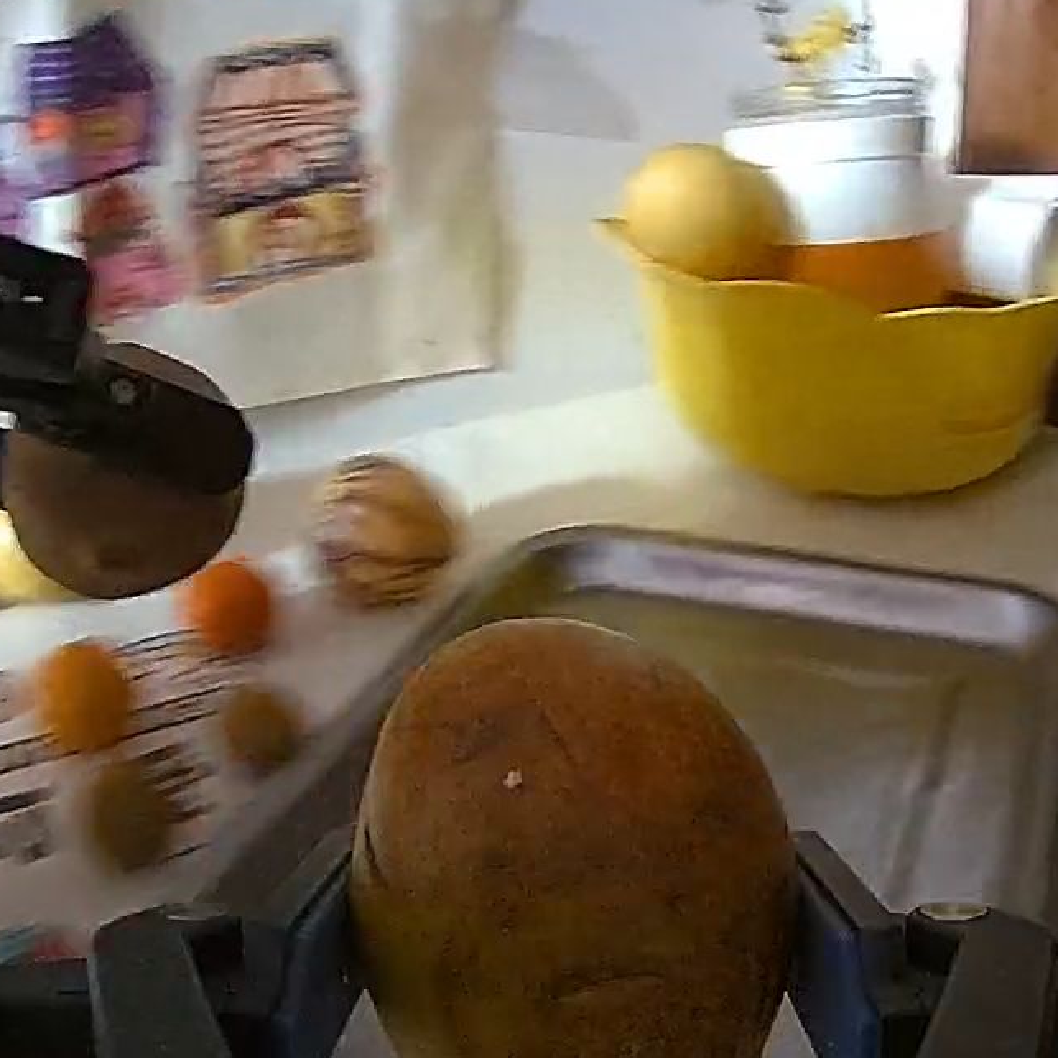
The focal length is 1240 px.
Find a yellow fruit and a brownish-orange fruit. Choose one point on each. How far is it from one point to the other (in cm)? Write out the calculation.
Yellow fruit: at (703, 213), depth ≈ 43.6 cm
Brownish-orange fruit: at (575, 872), depth ≈ 10.6 cm
Difference across the image ≈ 16.2 cm
Depth difference = 43.6 − 10.6 = 33.0 cm
Total distance = √(difference across the image² + depth difference²) = √(16.2² + 33.0²) = 36.8 cm
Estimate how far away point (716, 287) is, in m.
0.432
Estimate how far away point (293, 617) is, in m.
0.418
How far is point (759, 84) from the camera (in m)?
0.569
